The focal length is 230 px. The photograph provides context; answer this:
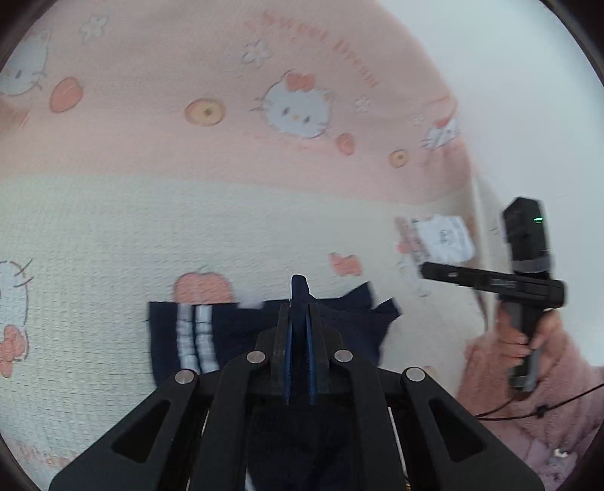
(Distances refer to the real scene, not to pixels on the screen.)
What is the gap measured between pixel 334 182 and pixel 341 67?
286mm

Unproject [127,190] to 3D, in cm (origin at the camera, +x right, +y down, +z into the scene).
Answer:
(-17.2, -6.2, 18.4)

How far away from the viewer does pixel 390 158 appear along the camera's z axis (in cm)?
61.1

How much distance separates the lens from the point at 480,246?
0.529 metres

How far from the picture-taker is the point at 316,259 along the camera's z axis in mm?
268

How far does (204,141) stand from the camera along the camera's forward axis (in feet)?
0.955

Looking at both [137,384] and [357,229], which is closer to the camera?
[137,384]

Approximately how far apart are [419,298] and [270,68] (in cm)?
49.9

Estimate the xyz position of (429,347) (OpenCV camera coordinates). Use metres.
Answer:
(0.198, 0.142, 0.287)

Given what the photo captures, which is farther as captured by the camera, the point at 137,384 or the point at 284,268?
the point at 284,268

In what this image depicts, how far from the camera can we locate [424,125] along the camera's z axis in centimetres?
58.5

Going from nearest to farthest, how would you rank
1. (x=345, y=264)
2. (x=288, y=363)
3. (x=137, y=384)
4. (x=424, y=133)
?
(x=288, y=363)
(x=137, y=384)
(x=345, y=264)
(x=424, y=133)

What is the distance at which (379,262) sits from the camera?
335 mm

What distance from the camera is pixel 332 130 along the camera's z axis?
50.0 cm

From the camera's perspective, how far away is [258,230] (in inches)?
9.77

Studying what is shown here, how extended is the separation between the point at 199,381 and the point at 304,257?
202mm

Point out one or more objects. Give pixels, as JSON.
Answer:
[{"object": "navy garment", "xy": [226, 332]}, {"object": "fuzzy pink sleeve", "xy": [531, 405]}]

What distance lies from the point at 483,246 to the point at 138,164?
794 mm
